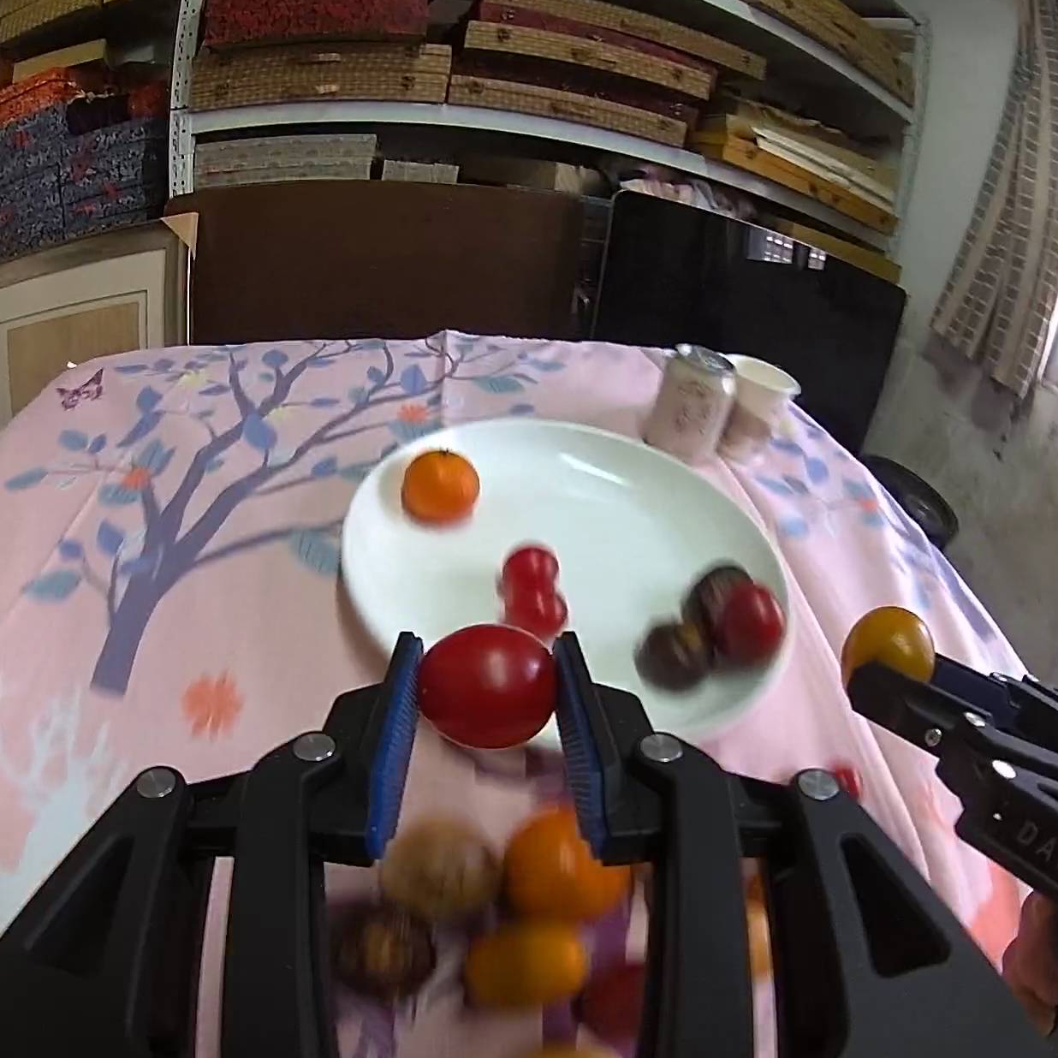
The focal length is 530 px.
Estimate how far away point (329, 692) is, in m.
0.230
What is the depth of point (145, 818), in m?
0.054
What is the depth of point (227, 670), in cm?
22.8
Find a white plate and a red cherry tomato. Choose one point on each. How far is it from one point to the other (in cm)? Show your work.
White plate: pixel (633, 525), depth ~ 35.1 cm
Red cherry tomato: pixel (533, 567), depth ~ 27.1 cm
Difference in the image plane ~ 7.9 cm
Depth difference = 35.1 - 27.1 = 8.0 cm
Total distance = sqrt(difference in the image plane**2 + depth difference**2) = sqrt(7.9**2 + 8.0**2) = 11.2 cm
